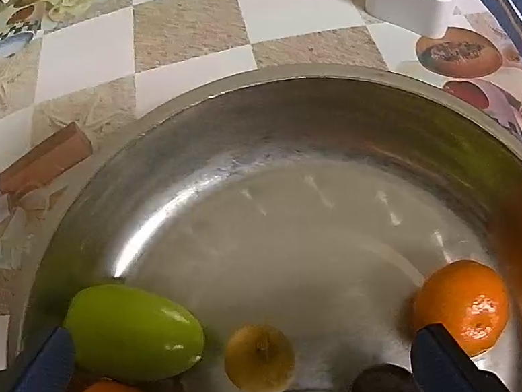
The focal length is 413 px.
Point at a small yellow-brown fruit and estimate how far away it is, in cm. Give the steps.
Position in the image: (261, 359)
Opposite edges: (223, 360), (296, 360)
Apparent span = 296 - 223 = 73 px
Actual span ≈ 2.5 cm
Depth = focal length × actual span / apparent span = 413 × 2.5 / 73 = 14.1 cm
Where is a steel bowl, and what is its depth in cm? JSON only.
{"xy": [309, 125], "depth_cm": 17.3}
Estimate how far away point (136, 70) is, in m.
0.220
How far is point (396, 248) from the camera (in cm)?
16.3
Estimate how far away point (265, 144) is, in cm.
17.8
